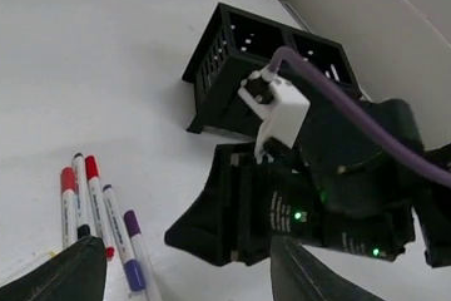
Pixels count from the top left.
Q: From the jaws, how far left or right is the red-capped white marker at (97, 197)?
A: 10.6cm left to line up with the red-capped white marker at (97, 197).
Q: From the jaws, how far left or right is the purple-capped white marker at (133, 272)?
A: 6.3cm left to line up with the purple-capped white marker at (133, 272).
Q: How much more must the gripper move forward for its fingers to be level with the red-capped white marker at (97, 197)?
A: Looks like 23.5cm.
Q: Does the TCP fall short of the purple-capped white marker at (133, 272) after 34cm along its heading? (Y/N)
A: N
